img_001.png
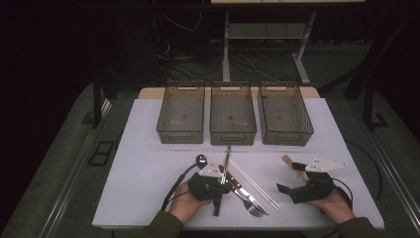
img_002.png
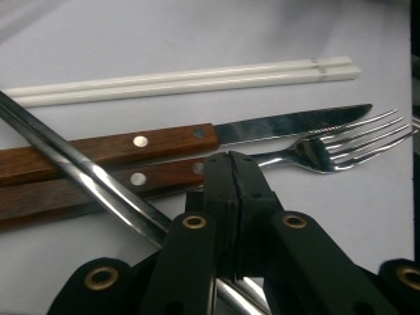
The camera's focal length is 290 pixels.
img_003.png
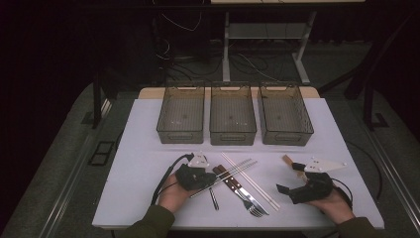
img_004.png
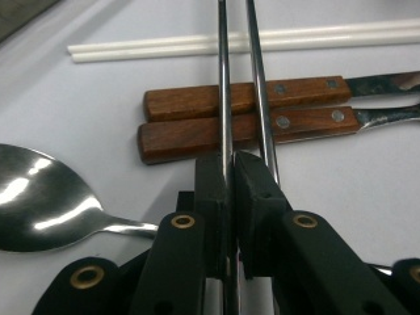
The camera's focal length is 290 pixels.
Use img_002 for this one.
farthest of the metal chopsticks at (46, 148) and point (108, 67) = point (108, 67)
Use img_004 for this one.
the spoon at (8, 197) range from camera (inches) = 3.6
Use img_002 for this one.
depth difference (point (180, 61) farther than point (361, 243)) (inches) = 1.4
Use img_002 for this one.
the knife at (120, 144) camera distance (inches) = 4.8
